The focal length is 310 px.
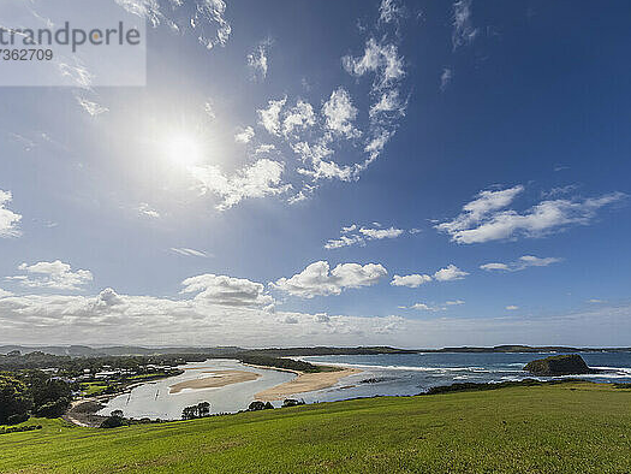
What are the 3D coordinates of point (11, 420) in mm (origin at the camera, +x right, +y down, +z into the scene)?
(-58608, 35850, 62254)

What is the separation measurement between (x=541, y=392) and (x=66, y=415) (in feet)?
304

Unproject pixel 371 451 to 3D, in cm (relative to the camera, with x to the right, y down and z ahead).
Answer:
(411, 1548, 2206)

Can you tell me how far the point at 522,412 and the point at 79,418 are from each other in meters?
83.4

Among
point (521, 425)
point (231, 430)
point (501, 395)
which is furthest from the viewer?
point (501, 395)

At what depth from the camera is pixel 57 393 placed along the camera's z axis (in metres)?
80.0

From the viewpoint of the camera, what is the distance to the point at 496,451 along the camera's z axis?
20124mm

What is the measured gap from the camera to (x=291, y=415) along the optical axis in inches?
1541

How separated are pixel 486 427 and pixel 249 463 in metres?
18.8

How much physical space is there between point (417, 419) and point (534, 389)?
3230cm

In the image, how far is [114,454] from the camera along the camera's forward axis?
89.0 feet

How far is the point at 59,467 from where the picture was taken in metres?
24.7

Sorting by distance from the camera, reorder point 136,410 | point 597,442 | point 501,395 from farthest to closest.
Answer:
point 136,410 → point 501,395 → point 597,442

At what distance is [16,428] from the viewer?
2050 inches

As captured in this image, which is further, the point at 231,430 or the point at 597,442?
the point at 231,430

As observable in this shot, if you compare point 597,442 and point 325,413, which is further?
point 325,413

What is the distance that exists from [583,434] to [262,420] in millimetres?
30993

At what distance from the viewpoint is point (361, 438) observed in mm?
25198

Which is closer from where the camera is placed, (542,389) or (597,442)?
(597,442)

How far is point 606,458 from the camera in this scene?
18.2 meters

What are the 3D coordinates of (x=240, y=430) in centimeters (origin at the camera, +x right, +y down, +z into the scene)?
(-755, 2003, 3222)

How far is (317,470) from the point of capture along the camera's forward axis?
19.7 meters

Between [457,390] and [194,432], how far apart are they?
162 feet
